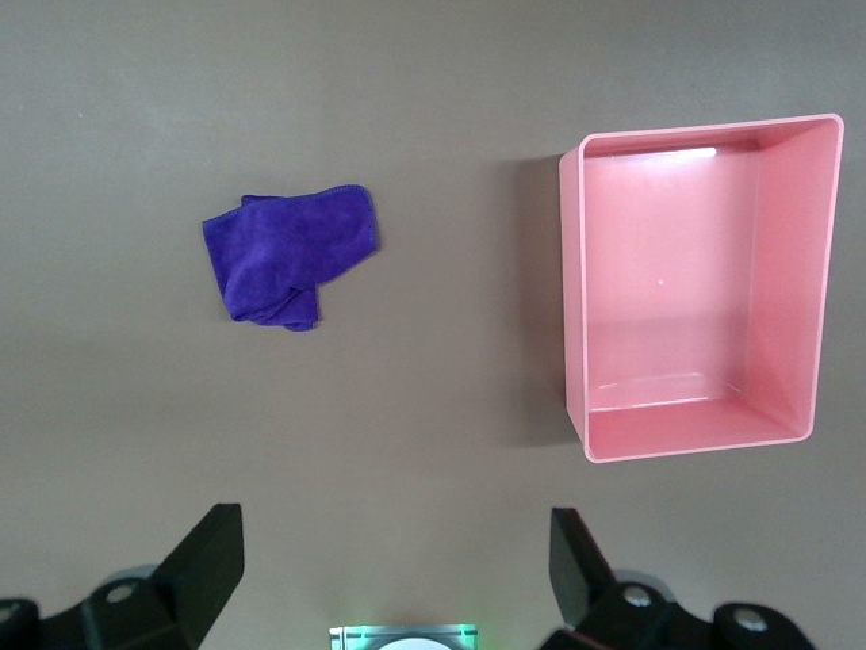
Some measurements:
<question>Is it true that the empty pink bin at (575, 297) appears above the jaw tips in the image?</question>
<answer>Yes.</answer>
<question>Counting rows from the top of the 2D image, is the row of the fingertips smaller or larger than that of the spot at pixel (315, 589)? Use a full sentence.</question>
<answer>The row number is smaller for the fingertips.</answer>
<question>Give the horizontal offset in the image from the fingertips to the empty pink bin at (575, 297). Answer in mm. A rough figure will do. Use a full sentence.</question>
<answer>The side-to-side move that centers the gripper on the empty pink bin at (575, 297) is 155mm right.</answer>
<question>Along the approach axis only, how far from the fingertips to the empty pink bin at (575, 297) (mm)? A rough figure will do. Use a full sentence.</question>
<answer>Only counting the approach direction, the empty pink bin at (575, 297) is forward of the fingertip plane by 370mm.</answer>
